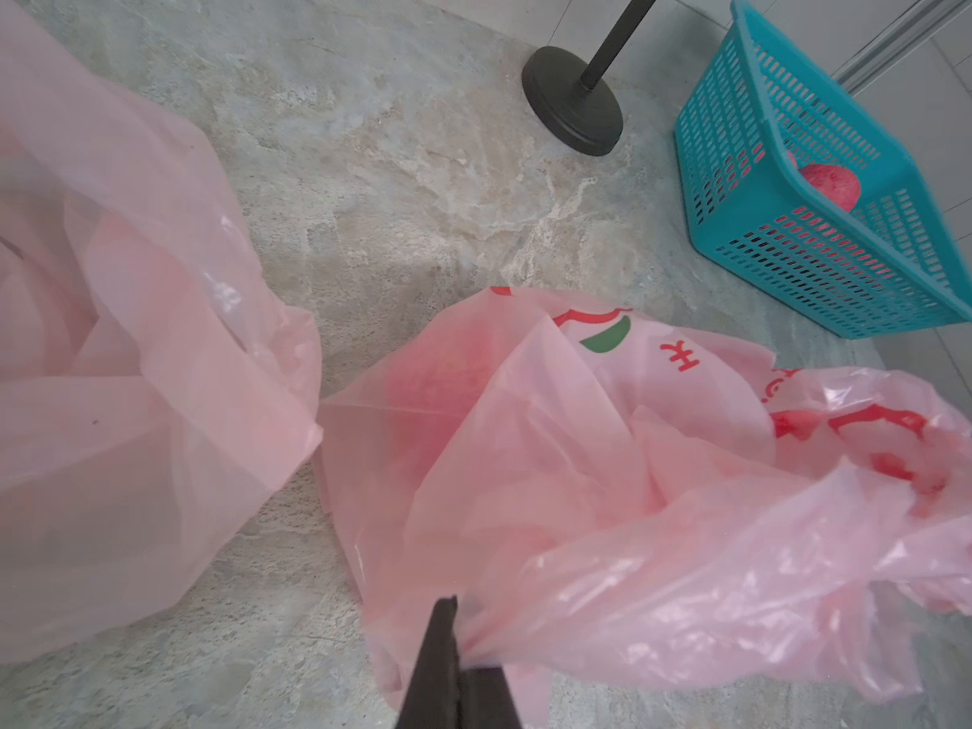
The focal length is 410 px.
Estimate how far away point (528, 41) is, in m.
0.413
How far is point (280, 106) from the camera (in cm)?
25.3
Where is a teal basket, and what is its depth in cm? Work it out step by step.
Position in the image: (869, 269)
Edges: (691, 97), (940, 325)
Size in the image = sqrt((940 - 691)^2 + (325 - 97)^2) = 338 px
Real size ≈ 34.5 cm
Depth = focal length * real size / size in the image = 410 * 34.5 / 338 = 41.8 cm
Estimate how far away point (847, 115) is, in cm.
48.5
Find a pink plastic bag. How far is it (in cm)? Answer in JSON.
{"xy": [31, 530], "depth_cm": 14.4}
